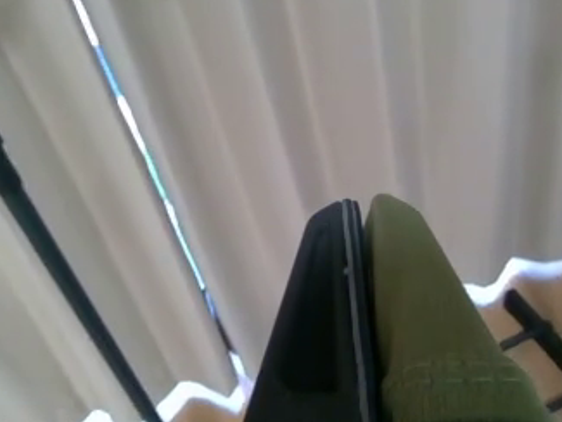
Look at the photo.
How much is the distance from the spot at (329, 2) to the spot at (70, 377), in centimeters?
about 84.0 cm
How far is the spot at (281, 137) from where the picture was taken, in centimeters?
about 89.6 cm
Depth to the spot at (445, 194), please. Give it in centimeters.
about 106.0 cm
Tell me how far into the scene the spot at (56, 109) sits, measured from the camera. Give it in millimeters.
about 808 mm
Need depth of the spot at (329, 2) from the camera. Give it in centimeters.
about 80.2 cm
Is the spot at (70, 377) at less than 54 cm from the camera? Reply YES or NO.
NO
